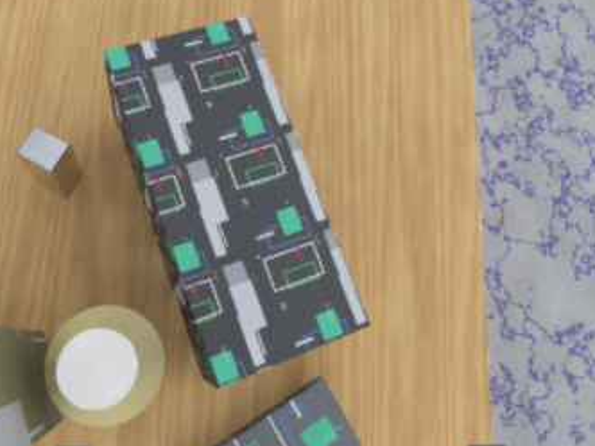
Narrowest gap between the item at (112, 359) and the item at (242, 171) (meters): 0.018
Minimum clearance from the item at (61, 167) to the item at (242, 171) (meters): 0.031
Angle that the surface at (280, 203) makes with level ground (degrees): 0
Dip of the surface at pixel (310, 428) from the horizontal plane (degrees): 0
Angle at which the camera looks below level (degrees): 73
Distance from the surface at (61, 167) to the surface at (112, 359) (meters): 0.144
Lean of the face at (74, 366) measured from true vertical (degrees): 90
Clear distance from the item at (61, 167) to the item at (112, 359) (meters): 0.080
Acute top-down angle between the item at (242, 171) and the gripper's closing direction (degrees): 69
